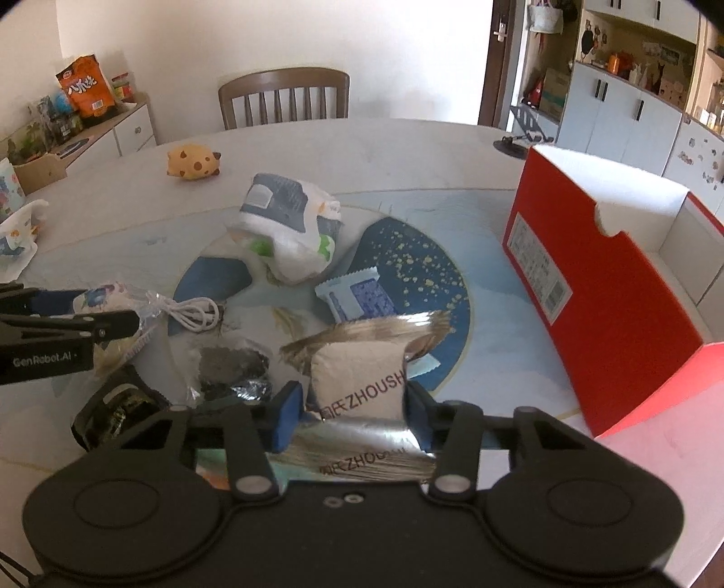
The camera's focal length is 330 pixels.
the white tissue pack seen at x=290, y=226 z-depth = 23 centimetres.
camera range to the blue sachet seen at x=358, y=296 = 24 centimetres.
closer to viewer the open red box seen at x=602, y=290 vs the gold-ended biscuit packet seen at x=362, y=376 = The gold-ended biscuit packet.
true distance the white tissue pack seen at x=290, y=226 to the blue sachet seen at x=358, y=296 = 7 centimetres.
the dark snack bag seen at x=233, y=367 distance from the open red box seen at x=602, y=290 = 23 centimetres.
pixel x=194, y=428 distance from viewpoint = 8 centimetres.
